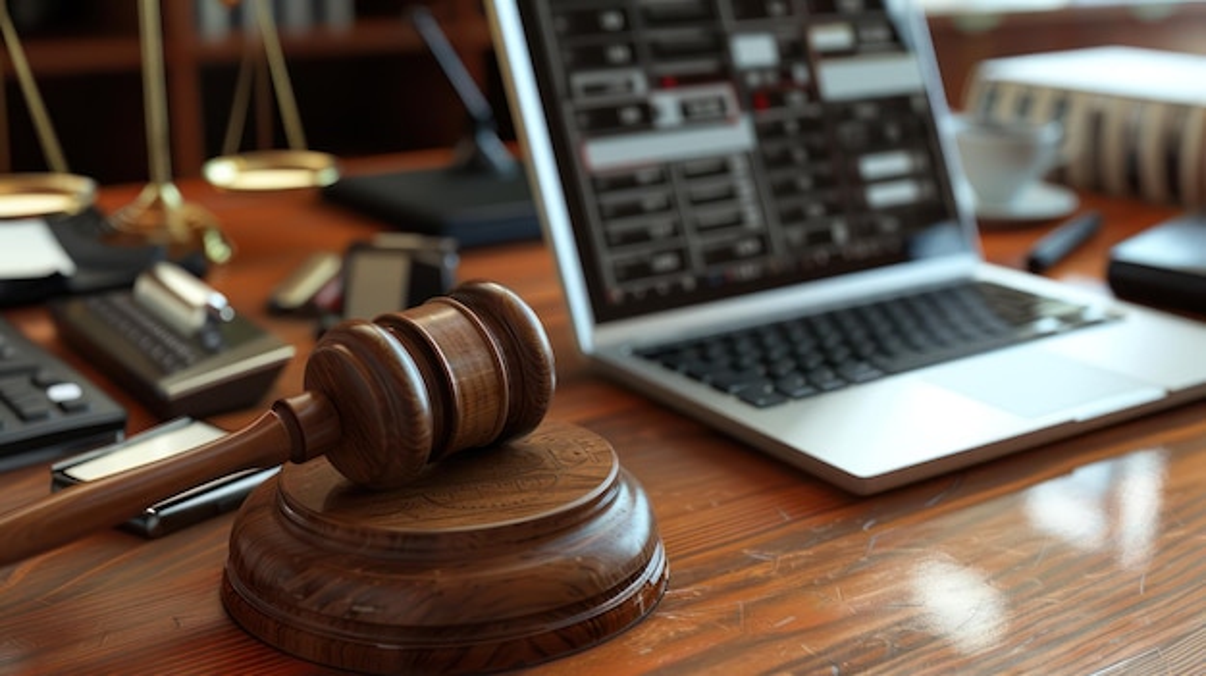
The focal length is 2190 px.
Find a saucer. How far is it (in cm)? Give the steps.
Location: (1031, 205)
Endpoints: (975, 214), (1075, 197)
Size in pixels = sqrt((1075 - 975)**2 + (214 - 197)**2) = 101 px
Physical size ~ 8.0 cm
Distance from the camera = focal length * physical size / size in pixels = 2190 * 8.0 / 101 = 173.5 cm
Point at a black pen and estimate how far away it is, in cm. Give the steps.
Location: (1062, 241)
Endpoints: (1027, 268), (1101, 214)
Size in pixels = sqrt((1101 - 1027)**2 + (268 - 214)**2) = 92 px
Physical size ~ 6.6 cm
Distance from the camera = focal length * physical size / size in pixels = 2190 * 6.6 / 92 = 157.1 cm
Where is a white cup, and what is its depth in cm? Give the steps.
Location: (1006, 155)
Endpoints: (960, 158), (1058, 149)
Size in pixels = sqrt((1058 - 960)**2 + (158 - 149)**2) = 98 px
Physical size ~ 7.7 cm
Distance from the camera = focal length * physical size / size in pixels = 2190 * 7.7 / 98 = 172.1 cm
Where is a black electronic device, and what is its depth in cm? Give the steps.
Location: (174, 343)
Endpoints: (51, 305), (276, 376)
Size in pixels = sqrt((276 - 51)**2 + (376 - 305)**2) = 236 px
Physical size ~ 14.0 cm
Distance from the camera = focal length * physical size / size in pixels = 2190 * 14.0 / 236 = 129.9 cm
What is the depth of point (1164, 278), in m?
1.466
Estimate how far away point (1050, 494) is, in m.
1.189
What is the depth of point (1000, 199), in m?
1.715
